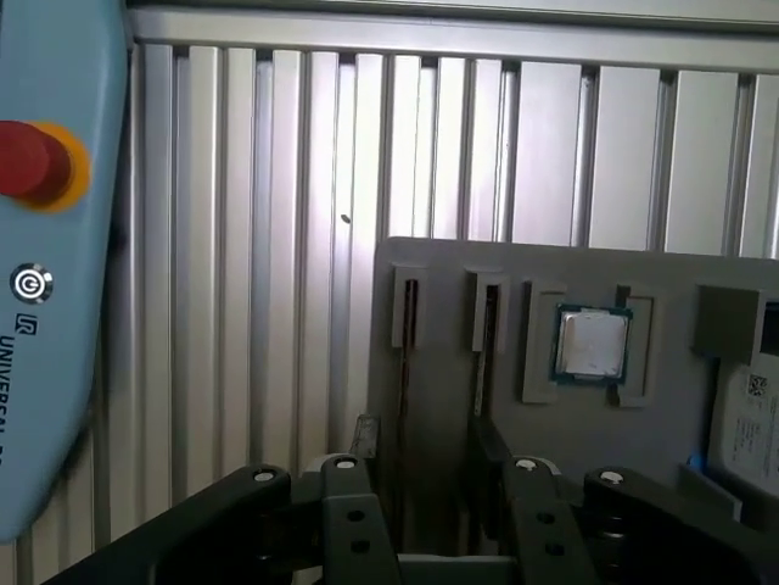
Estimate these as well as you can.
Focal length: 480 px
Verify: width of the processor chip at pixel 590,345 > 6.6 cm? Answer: No.
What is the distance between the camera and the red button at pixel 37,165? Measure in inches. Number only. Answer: 7.1
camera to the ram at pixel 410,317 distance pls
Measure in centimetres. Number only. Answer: 21.7
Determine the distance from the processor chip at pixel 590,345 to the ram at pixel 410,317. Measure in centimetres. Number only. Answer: 8.6
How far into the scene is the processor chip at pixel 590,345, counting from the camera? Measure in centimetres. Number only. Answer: 22.5
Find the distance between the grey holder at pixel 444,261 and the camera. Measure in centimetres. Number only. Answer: 23.1
